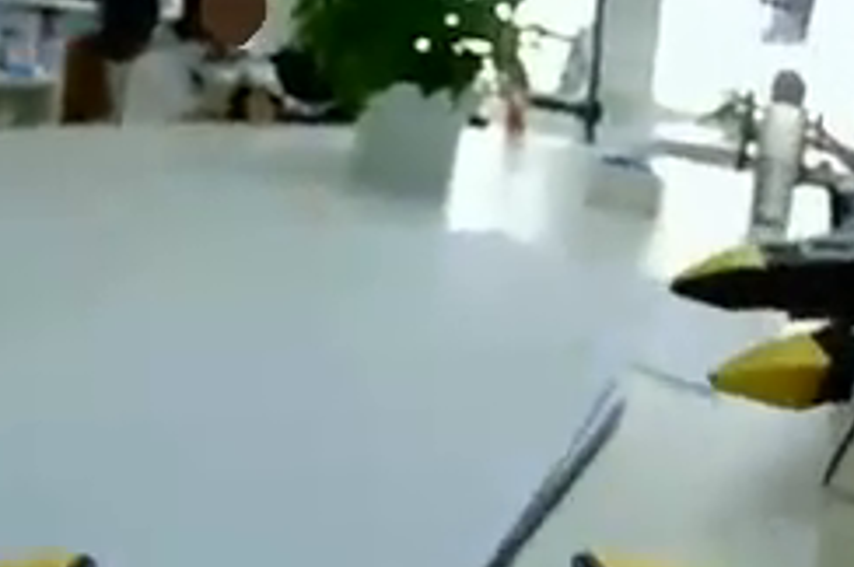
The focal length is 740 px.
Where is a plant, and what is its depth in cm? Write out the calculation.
Location: (397, 12)
Opposite edges: (296, 38), (520, 1)
Size in the image = √((520 - 296)² + (38 - 1)²) = 227 px
Real size ≈ 29.1 cm
Distance from the camera = focal length × real size / size in the image = 740 × 29.1 / 227 = 94.9 cm
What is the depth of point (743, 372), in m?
0.253
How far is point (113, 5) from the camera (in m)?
2.261
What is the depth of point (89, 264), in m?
0.474
